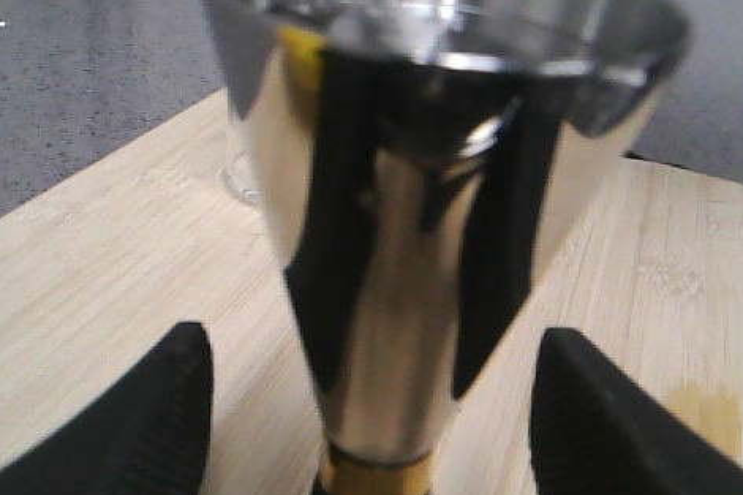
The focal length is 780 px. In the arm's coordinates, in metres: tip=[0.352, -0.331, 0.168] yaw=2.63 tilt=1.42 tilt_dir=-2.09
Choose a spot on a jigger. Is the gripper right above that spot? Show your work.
Jigger: pixel (438, 89)
Going straight down, the gripper lands at: (376, 377)
Gap right in the picture ≈ 0.000 m
Gap up in the picture ≈ -0.032 m (measured parallel to the ground, though from here the point appears above the landing spot)
Picture right, in the arm's axes = (cos(yaw), sin(yaw)) = (cos(2.63), sin(2.63)) = (-0.872, 0.490)
Picture up, in the arm's axes = (-sin(yaw), cos(yaw)) = (-0.490, -0.872)
Move = gap right × picture right + gap up × picture up = 0.000 × (-0.872, 0.490) + (-0.032) × (-0.490, -0.872) = (0.016, 0.028) m
New position = tip + move = (0.352, -0.331) + (0.016, 0.028) = (0.368, -0.303) m
Length of the move = √(0.016² + 0.028²) = 0.032 m
Lined up (within 0.02 m)? 0.032 ≥ 0.02, so no
